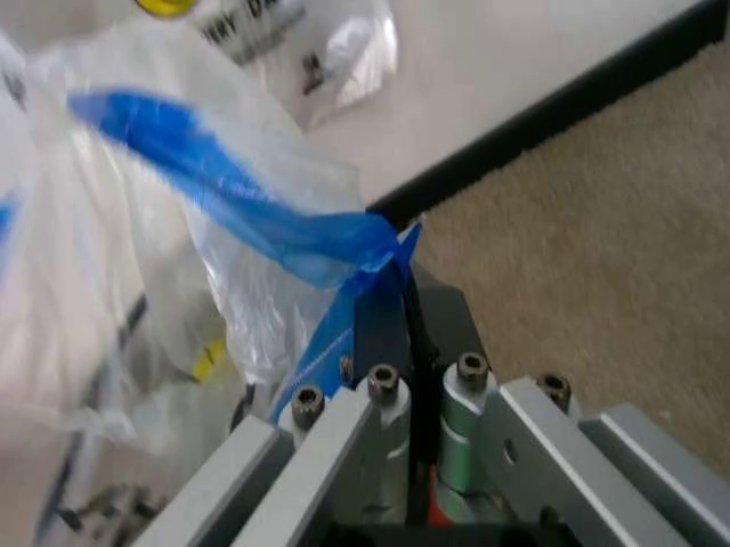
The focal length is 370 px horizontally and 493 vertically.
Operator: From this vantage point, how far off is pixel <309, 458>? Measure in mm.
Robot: About 66 mm.
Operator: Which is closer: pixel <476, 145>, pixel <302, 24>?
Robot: Pixel <302, 24>.
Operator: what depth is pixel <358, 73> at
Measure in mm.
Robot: About 365 mm.
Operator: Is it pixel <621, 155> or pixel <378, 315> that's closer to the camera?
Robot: Pixel <378, 315>.
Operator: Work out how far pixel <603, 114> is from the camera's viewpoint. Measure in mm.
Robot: About 471 mm.
